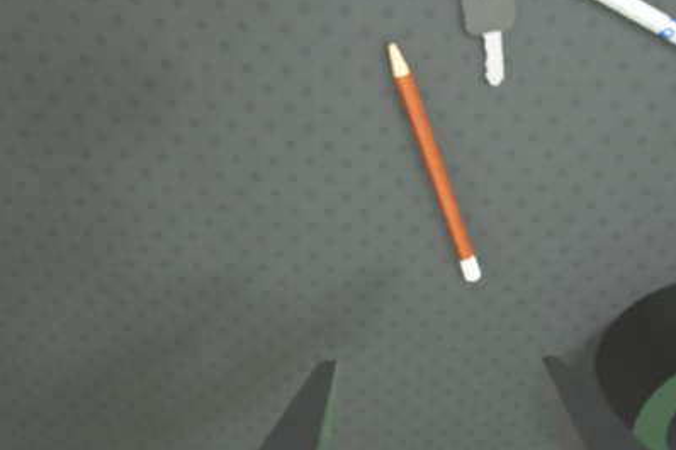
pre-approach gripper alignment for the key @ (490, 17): 2.7 centimeters right; 9.2 centimeters up
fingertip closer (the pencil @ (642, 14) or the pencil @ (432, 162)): The pencil @ (432, 162)
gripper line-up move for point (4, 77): 18.9 centimeters left; 6.6 centimeters up
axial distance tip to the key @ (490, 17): 9.9 centimeters
